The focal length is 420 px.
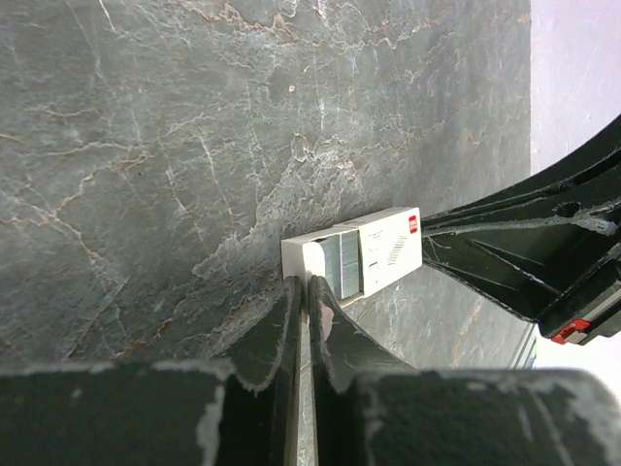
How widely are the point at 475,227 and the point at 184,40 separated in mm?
151

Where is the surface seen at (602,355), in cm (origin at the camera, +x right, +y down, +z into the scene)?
(40.6, 17.1, 57.9)

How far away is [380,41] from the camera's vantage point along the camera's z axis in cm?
20.8

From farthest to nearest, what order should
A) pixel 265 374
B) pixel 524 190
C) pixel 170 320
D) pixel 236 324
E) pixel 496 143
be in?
pixel 496 143, pixel 524 190, pixel 236 324, pixel 170 320, pixel 265 374

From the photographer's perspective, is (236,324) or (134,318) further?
(236,324)

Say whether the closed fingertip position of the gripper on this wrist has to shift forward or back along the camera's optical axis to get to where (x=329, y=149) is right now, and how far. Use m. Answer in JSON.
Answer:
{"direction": "forward", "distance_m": 0.028}

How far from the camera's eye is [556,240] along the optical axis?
0.20 meters

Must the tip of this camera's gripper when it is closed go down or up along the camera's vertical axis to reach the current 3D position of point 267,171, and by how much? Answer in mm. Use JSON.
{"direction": "up", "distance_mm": 41}

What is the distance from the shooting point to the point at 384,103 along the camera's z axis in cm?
21.4

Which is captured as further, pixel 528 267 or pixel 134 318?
pixel 528 267

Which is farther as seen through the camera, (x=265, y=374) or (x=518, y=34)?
(x=518, y=34)

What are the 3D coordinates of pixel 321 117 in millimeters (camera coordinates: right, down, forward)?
(4, -47, 171)

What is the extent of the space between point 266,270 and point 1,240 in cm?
8.1

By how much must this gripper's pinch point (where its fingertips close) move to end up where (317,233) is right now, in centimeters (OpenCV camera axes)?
(0.5, -1.9, 1.5)

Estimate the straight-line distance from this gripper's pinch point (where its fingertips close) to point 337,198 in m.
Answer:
0.05

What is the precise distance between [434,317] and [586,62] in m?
0.42

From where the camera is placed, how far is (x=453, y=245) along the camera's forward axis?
213 mm

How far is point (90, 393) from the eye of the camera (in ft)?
0.10

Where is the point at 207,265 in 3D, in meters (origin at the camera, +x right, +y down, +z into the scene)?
(-0.032, 0.010, 0.128)

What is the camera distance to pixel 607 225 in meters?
0.18

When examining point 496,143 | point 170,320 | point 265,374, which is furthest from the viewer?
point 496,143

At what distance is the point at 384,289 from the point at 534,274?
7.3cm

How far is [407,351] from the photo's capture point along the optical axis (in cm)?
25.1

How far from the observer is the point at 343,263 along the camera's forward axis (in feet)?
0.53

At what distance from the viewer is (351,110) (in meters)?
0.19

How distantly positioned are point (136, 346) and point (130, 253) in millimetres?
25

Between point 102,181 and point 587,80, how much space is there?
0.58 meters
